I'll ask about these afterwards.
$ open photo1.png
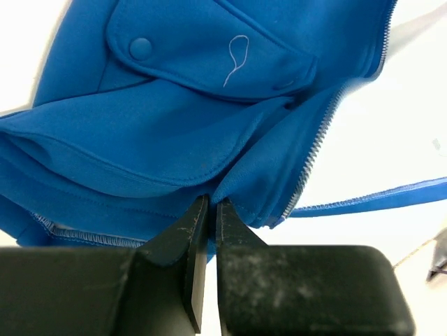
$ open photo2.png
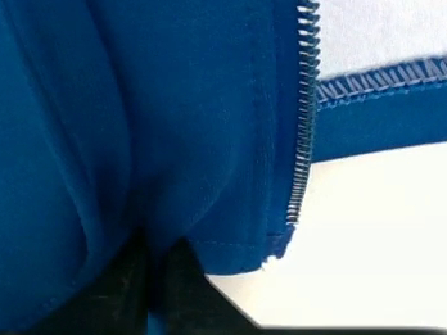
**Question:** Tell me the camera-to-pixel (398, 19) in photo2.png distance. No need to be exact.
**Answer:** 12 centimetres or so.

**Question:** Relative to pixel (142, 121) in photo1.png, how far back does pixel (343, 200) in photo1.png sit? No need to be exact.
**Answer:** 20 centimetres behind.

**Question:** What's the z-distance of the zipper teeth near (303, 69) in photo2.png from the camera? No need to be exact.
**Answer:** Approximately 12 centimetres.

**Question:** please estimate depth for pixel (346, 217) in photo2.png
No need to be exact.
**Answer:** It's 15 centimetres away.

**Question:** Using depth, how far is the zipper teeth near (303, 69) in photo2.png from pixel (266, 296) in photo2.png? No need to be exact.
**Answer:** approx 8 centimetres

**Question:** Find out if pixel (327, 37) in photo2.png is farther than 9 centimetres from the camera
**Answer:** Yes.

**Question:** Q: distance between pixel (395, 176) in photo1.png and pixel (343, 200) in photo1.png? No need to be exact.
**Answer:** Roughly 12 centimetres.

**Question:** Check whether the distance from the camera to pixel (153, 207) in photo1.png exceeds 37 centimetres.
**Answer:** No.

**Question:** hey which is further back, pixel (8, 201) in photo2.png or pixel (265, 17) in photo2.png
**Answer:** The more distant is pixel (8, 201) in photo2.png.

